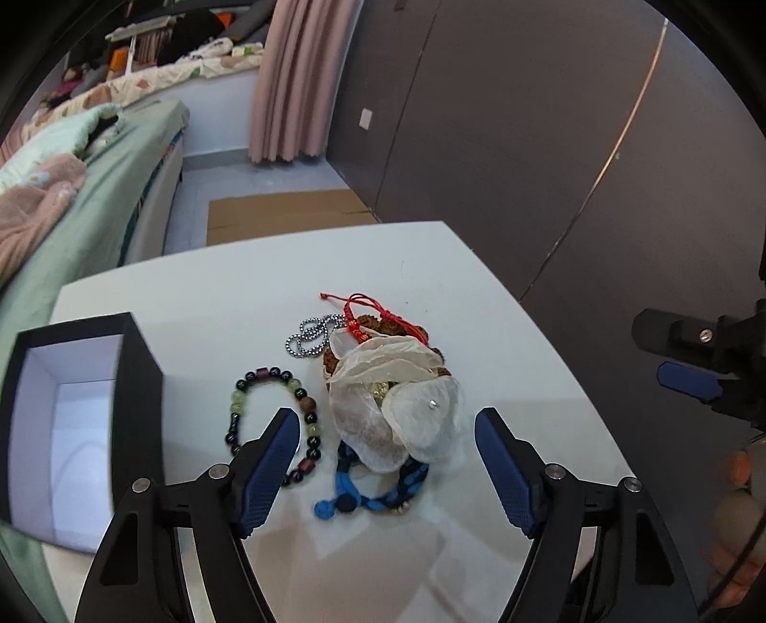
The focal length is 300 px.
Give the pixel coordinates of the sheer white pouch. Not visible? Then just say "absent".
(x=398, y=412)
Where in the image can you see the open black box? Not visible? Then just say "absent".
(x=139, y=384)
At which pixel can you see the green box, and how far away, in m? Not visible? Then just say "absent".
absent
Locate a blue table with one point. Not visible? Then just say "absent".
absent
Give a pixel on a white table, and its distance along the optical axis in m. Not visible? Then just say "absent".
(x=240, y=288), 0.210 meters
